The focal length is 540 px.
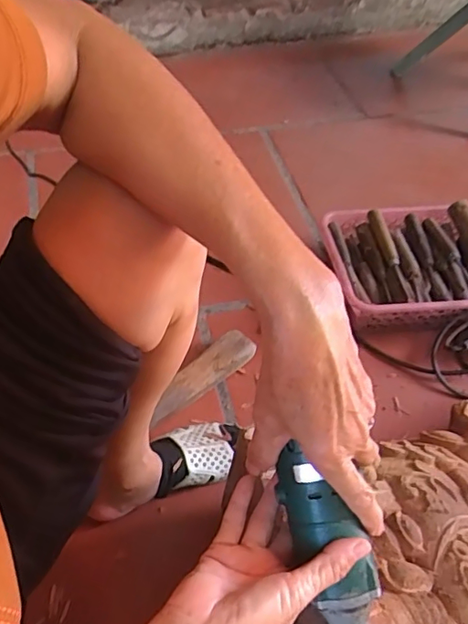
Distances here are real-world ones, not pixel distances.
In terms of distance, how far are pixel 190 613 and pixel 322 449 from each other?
127 millimetres

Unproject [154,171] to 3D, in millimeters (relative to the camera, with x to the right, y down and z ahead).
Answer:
(-48, -79, 325)

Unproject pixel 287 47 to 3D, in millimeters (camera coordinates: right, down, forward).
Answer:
(137, -707, 1613)

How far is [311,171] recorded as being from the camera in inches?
51.01

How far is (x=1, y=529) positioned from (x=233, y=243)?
0.238m

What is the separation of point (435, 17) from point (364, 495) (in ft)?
5.585

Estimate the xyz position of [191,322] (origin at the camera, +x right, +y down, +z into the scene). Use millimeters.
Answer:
(-35, 10, 427)

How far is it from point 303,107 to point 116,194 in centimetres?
116.9

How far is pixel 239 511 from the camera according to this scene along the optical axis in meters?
0.382

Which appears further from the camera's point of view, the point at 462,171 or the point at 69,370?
the point at 462,171

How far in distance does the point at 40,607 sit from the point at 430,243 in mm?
817

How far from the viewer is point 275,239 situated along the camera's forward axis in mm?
317

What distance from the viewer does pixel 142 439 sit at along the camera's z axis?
55.3 centimetres

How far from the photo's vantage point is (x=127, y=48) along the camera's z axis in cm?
33.8

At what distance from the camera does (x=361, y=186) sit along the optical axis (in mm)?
1324

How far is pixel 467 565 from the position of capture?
1.496 ft

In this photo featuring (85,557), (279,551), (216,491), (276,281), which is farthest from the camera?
(216,491)

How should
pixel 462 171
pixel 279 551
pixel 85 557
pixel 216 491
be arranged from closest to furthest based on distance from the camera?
1. pixel 279 551
2. pixel 85 557
3. pixel 216 491
4. pixel 462 171

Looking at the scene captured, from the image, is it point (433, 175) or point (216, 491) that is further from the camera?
point (433, 175)

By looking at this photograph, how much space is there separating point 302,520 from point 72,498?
0.188 m

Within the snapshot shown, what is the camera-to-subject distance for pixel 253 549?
0.370 meters

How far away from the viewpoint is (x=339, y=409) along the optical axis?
322mm

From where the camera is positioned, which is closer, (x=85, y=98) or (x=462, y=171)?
(x=85, y=98)
